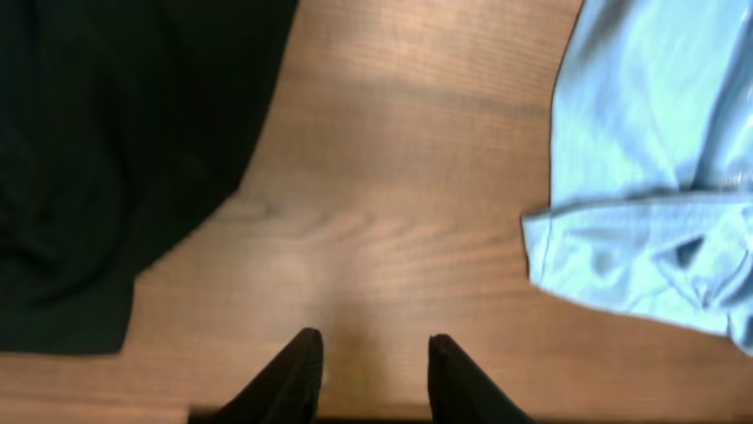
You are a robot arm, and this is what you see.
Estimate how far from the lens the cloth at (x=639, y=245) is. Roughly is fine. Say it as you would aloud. twenty-nine centimetres
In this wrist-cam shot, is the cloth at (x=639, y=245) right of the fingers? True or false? true
